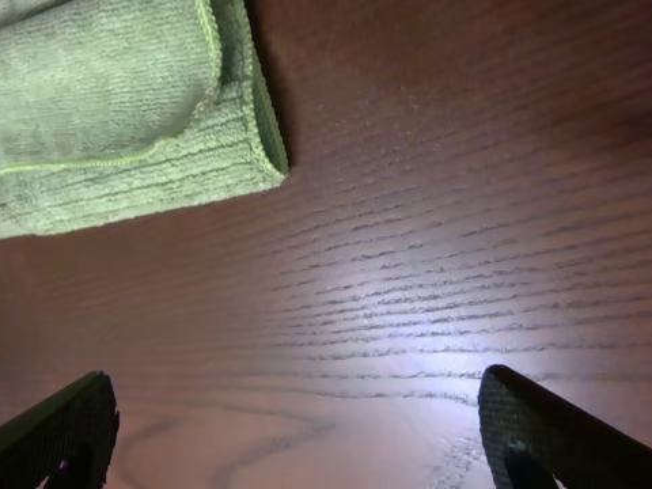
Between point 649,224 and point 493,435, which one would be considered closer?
point 493,435

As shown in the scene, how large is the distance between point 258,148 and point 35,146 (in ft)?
0.409

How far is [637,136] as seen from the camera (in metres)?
0.127

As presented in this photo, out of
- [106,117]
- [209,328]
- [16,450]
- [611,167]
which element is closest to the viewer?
[16,450]

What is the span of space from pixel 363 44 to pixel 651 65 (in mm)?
78

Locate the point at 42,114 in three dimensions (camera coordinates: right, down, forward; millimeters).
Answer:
(-130, -60, 191)

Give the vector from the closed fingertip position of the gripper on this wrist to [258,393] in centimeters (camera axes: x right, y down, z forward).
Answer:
(-2.5, 4.0, 12.5)

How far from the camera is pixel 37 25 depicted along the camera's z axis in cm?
16.6

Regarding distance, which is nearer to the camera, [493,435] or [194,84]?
[493,435]

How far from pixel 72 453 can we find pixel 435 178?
127 mm

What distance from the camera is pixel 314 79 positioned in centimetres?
15.5

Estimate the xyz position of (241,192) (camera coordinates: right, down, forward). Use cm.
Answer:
(-3.4, -2.1, 17.4)

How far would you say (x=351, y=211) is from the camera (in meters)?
0.167

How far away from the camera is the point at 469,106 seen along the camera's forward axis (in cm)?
14.0

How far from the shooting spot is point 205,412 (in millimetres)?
242

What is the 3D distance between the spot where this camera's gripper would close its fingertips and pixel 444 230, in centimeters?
8.8

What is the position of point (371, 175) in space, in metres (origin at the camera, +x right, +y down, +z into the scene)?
(0.016, -0.024, 0.159)

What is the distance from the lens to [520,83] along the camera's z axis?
0.133 m

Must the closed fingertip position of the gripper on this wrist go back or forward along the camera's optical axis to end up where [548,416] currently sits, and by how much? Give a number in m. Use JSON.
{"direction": "back", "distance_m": 0.024}

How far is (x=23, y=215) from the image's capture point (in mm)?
215

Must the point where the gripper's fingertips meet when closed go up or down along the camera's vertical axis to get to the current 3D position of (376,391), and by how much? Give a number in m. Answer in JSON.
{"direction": "down", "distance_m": 0.028}

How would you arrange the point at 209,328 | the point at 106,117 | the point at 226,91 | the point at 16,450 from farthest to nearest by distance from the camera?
the point at 209,328 > the point at 106,117 > the point at 226,91 > the point at 16,450

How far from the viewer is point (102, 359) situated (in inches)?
10.48

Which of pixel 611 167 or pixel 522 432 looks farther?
pixel 611 167

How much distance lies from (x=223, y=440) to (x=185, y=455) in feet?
0.130

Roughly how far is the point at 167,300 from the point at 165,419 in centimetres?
8.7

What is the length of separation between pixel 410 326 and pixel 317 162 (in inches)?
2.86
